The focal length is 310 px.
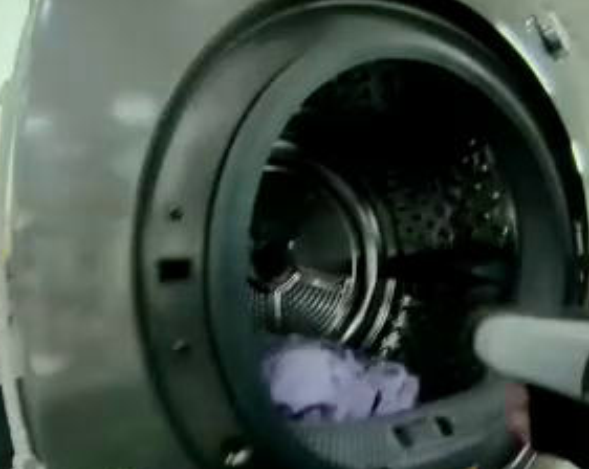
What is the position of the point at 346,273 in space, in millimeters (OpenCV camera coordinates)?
(120, 85, 720)

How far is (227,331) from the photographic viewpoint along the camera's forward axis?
0.156 metres

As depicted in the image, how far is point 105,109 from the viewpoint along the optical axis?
0.459ft

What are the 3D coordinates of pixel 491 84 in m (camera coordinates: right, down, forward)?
(0.170, -0.135, 0.259)

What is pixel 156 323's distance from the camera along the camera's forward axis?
0.140m

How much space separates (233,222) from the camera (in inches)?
6.50

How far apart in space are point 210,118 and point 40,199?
0.092 m

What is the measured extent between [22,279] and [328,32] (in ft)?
0.739

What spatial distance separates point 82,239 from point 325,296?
0.609 metres

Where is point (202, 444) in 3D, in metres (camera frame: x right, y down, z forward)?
(-0.048, 0.113, 0.141)

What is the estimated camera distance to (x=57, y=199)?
12.1 cm

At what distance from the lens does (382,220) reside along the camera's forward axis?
0.722 metres

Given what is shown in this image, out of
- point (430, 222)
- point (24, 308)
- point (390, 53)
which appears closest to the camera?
point (24, 308)

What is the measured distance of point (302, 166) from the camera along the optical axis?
2.276 feet

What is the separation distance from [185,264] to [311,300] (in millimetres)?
550

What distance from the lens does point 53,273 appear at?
4.60 inches

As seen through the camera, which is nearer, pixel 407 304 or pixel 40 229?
pixel 40 229

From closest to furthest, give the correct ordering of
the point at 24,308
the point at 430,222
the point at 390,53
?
the point at 24,308 → the point at 390,53 → the point at 430,222

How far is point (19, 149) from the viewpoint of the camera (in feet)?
0.383

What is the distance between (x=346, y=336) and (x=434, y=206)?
324mm

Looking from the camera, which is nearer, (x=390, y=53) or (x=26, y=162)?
(x=26, y=162)

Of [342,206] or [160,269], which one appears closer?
[160,269]

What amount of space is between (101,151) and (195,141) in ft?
0.152
